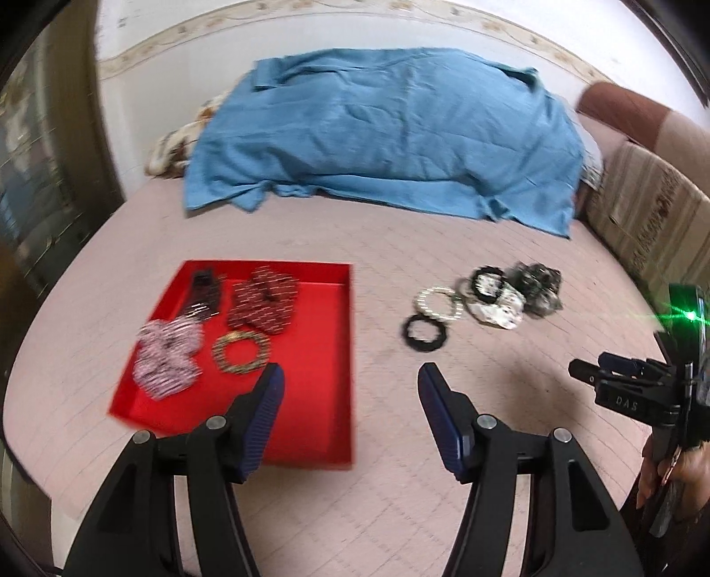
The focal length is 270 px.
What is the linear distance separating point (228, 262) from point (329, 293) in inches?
5.50

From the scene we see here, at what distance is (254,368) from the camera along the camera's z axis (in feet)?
0.840

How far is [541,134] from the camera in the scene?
444mm

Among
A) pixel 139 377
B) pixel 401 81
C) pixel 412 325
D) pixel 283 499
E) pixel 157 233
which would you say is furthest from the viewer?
pixel 401 81

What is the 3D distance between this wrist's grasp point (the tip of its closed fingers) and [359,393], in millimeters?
139

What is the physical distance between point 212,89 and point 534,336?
43.08 inches

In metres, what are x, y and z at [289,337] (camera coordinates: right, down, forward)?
(-0.069, 0.043, 0.291)

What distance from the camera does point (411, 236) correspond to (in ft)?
1.483

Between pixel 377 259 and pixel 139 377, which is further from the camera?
pixel 377 259

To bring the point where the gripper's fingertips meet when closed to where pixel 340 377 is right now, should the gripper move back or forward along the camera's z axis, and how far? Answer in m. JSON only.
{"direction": "forward", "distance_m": 0.132}

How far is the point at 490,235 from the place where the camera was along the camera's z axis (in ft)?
1.567

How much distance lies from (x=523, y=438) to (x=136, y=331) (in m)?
0.402

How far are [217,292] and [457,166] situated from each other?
1.707 ft

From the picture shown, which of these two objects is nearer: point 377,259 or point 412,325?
point 412,325

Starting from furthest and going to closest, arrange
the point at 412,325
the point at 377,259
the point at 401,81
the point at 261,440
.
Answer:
the point at 401,81 → the point at 377,259 → the point at 412,325 → the point at 261,440

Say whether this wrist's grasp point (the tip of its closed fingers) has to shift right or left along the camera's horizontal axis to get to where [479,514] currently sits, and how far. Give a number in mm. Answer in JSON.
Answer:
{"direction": "right", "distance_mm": 28}

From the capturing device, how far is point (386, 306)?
34.1cm

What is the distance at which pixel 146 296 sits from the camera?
0.324m

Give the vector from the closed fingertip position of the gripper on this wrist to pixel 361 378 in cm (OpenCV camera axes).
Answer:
(0.9, 4.7, 13.8)

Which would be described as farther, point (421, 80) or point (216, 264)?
point (421, 80)

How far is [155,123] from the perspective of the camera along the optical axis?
67.8 centimetres

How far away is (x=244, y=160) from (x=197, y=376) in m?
0.470

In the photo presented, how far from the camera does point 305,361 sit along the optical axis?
0.273 m

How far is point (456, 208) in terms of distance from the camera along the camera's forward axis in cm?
53.2

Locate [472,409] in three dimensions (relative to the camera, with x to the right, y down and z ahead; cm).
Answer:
(4.0, 3.7, 7.9)

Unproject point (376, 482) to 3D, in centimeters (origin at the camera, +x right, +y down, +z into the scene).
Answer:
(2.0, 15.5, 19.2)

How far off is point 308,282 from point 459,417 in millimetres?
300
